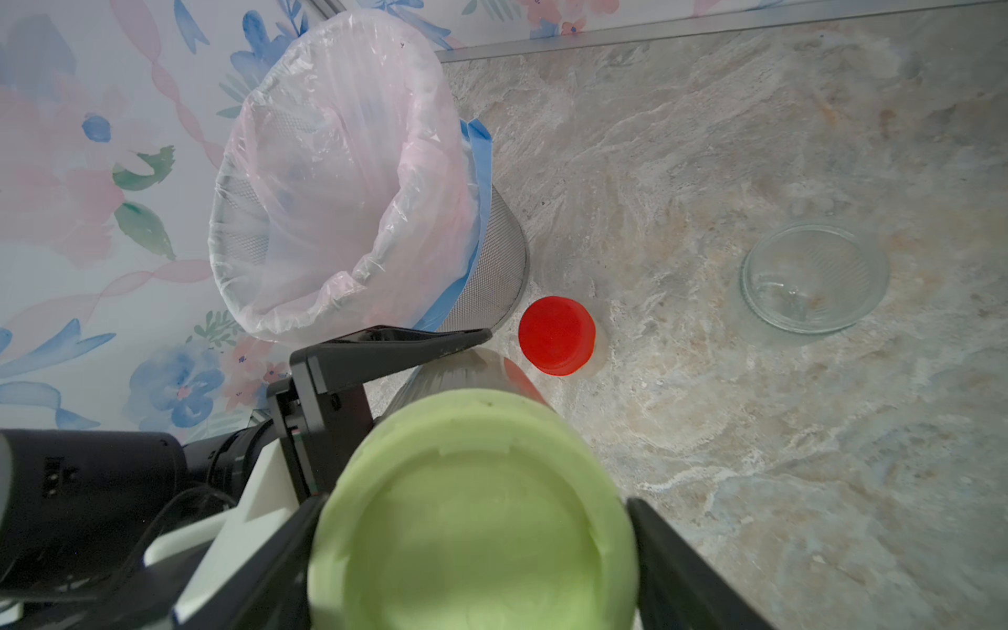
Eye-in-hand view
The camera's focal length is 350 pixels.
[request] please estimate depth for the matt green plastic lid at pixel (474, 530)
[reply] 80 millimeters.
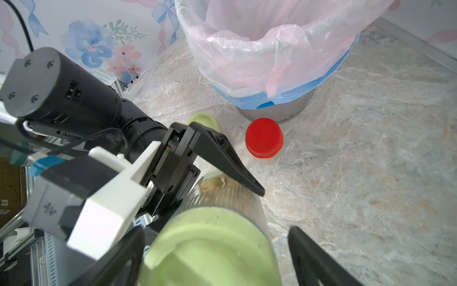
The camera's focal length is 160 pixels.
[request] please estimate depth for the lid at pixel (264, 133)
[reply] 301 millimeters.
